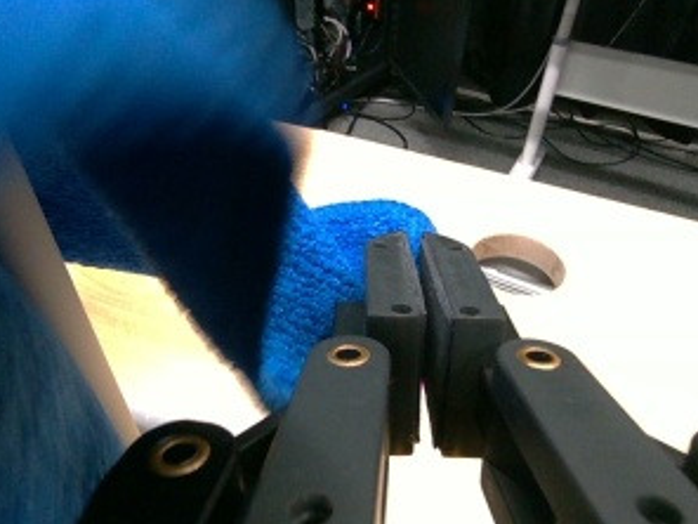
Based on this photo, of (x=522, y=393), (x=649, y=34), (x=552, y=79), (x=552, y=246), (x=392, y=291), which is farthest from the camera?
(x=649, y=34)

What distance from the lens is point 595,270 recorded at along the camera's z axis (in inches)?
10.36

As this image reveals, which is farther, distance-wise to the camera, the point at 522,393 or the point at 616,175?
the point at 616,175

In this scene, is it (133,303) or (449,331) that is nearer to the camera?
(449,331)

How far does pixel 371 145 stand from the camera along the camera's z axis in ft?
1.18

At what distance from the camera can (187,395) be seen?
0.694ft

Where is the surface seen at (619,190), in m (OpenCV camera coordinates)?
(0.796, -0.212, 1.469)

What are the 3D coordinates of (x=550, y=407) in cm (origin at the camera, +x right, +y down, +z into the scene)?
(2.4, 1.7, 6.0)

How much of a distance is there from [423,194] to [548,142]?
5.019ft

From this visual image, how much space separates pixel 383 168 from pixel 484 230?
0.09 m

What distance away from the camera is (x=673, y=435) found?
192 mm

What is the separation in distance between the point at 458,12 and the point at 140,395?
133.4 centimetres

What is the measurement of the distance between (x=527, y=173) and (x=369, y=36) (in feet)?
2.54

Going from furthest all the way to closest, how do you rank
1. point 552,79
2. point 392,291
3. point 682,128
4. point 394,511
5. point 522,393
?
point 682,128 → point 552,79 → point 394,511 → point 392,291 → point 522,393

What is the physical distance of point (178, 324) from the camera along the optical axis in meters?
0.24

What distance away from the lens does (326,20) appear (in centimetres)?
159.7

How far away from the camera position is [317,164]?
33.9 cm

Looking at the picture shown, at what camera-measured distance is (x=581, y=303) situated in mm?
245

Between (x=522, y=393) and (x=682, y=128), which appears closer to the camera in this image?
(x=522, y=393)

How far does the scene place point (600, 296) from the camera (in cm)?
24.9

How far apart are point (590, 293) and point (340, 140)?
0.20 metres

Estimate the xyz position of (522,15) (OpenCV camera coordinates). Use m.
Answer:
(0.558, -0.793, 1.613)

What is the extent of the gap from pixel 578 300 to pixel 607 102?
1.32 metres
